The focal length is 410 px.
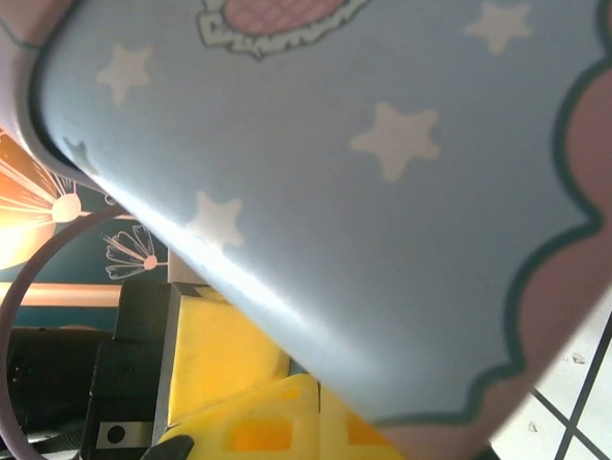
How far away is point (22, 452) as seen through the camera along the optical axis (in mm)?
187

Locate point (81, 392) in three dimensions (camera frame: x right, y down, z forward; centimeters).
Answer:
(-11.4, 8.2, 20.5)

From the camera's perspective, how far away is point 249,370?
0.324ft

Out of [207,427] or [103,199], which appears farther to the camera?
[103,199]

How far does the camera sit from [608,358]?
16.2 centimetres

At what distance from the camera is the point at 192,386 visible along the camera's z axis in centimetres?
10.1

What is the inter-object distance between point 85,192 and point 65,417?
21.47 inches

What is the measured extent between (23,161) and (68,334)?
1.784 ft

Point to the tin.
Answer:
(392, 173)

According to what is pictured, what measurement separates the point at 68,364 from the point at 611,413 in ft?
0.820

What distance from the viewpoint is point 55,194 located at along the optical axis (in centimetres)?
66.1

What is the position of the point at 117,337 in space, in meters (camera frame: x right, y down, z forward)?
(-0.071, 0.040, 0.153)

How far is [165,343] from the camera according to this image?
13.6cm

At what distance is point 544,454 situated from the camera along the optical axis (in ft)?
0.625

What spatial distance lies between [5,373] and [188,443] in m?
0.182

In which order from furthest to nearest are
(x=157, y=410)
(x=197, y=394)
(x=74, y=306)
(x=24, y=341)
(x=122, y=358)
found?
(x=74, y=306)
(x=24, y=341)
(x=122, y=358)
(x=157, y=410)
(x=197, y=394)

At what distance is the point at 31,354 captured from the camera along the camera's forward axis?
206 mm

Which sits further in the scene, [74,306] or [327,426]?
[74,306]
